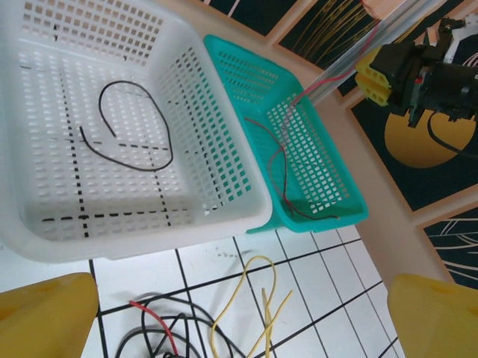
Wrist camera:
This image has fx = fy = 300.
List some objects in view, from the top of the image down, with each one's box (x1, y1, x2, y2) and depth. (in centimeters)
- white plastic basket: [0, 0, 272, 262], 30.0 cm
- teal plastic basket: [205, 35, 367, 232], 57.8 cm
- black wire: [141, 295, 246, 358], 34.4 cm

